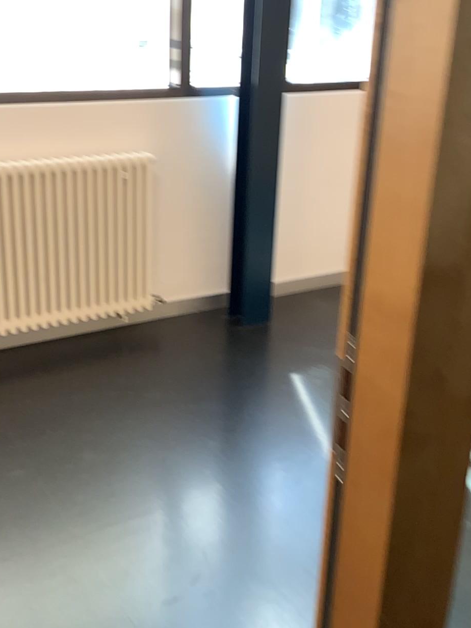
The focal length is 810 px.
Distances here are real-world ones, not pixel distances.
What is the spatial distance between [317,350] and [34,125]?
5.22ft

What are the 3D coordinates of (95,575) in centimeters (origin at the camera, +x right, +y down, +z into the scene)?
(-38, 72, 227)

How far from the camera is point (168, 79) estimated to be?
3582 mm

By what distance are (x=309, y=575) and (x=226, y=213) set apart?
204cm

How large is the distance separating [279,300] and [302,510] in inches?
74.0

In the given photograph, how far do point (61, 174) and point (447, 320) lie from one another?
2.74 metres

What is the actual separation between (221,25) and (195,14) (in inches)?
5.1

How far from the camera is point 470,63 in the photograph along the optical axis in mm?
845

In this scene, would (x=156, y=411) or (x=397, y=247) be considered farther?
(x=156, y=411)

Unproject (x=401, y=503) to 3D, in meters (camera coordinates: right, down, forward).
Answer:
(0.21, 0.24, 1.04)

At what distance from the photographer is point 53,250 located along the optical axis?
11.6ft

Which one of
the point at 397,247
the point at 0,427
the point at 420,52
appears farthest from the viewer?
the point at 0,427

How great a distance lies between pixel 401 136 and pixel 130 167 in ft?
9.15

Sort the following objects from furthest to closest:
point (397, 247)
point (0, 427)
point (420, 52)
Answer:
point (0, 427) > point (397, 247) > point (420, 52)

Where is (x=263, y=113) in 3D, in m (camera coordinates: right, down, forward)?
(0.13, -0.89, 3.56)

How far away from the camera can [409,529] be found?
1.07 m

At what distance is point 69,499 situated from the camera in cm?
259

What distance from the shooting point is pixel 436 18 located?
819mm

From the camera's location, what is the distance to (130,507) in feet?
8.42

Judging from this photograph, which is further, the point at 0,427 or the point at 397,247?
the point at 0,427

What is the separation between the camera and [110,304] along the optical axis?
12.4 feet

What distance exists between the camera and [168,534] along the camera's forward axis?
2457 mm
